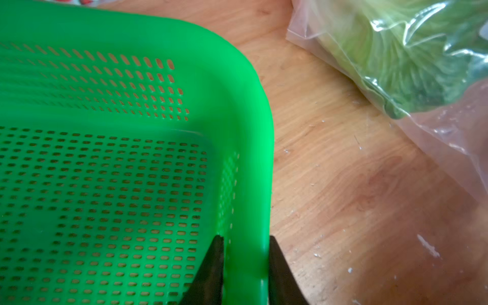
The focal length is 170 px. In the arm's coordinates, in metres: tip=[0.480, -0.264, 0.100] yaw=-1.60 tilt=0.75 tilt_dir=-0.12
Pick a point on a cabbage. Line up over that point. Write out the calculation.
Cabbage: pixel (410, 48)
Where the gripper would land: (247, 244)
Offset right in the image ~ 0.134 m
Offset up in the image ~ 0.132 m
Image right, in the arm's axes = (cos(yaw), sin(yaw)) = (cos(-1.60), sin(-1.60)) = (-0.029, -1.000)
Image up, in the arm's axes = (-sin(yaw), cos(yaw)) = (1.000, -0.029)
Move = offset right * image right + offset up * image up = 0.134 * (-0.029, -1.000) + 0.132 * (1.000, -0.029) = (0.128, -0.138) m
Target = tip + move = (0.480, -0.264) + (0.128, -0.138) = (0.608, -0.402) m
Distance to move = sqrt(0.128**2 + (-0.138)**2) = 0.188 m
Lined up to begin with (within 0.02 m)? 0.188 >= 0.02, so no
